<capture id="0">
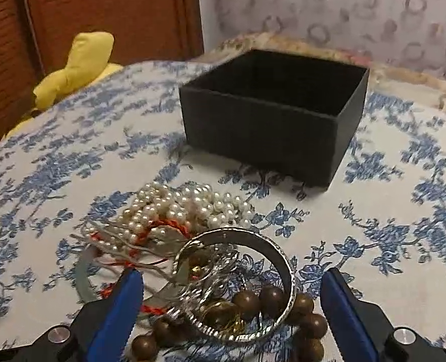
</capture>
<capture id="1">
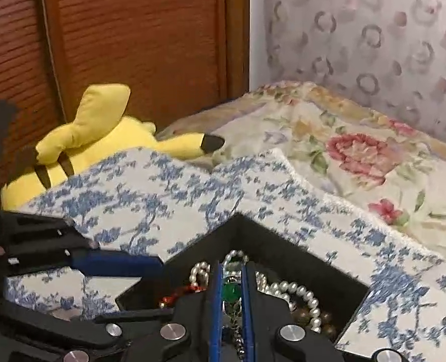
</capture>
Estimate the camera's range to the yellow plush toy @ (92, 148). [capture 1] 638 mm
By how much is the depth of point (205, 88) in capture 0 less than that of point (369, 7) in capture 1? 1258 mm
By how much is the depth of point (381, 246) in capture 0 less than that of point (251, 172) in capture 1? 545 mm
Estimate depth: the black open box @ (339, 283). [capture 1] 207 mm
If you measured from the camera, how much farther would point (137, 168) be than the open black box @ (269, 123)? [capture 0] 48 mm
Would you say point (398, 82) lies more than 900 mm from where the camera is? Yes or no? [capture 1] yes
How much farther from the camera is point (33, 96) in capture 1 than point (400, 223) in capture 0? 565 mm
